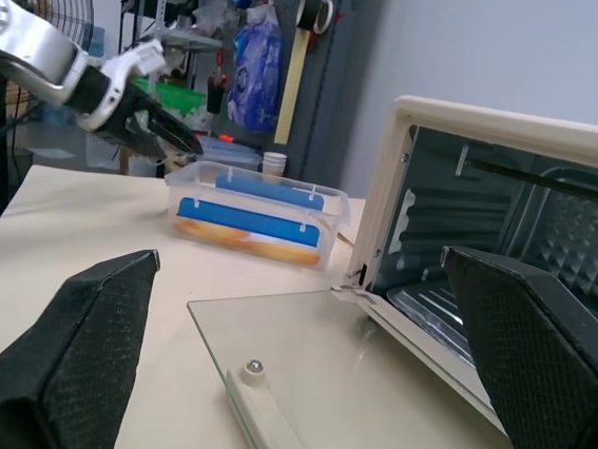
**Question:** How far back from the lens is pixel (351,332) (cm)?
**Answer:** 34.3 cm

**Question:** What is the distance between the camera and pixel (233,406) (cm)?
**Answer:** 23.7 cm

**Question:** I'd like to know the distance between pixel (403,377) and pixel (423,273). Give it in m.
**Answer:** 0.108 m

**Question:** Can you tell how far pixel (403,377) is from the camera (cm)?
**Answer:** 29.7 cm

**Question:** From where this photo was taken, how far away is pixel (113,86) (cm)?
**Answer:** 41.1 cm

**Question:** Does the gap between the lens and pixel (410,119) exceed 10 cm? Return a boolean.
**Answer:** true

